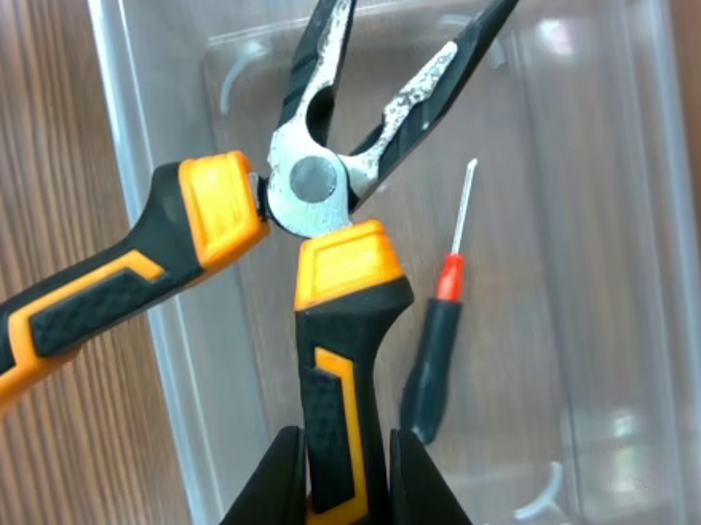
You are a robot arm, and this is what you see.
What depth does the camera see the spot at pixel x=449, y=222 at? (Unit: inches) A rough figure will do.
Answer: 11 inches
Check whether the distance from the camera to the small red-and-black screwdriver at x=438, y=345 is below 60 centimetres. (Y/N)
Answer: Y
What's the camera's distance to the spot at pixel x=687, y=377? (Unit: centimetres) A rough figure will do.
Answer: 28 centimetres
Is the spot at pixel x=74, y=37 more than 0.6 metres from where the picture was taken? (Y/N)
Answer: N
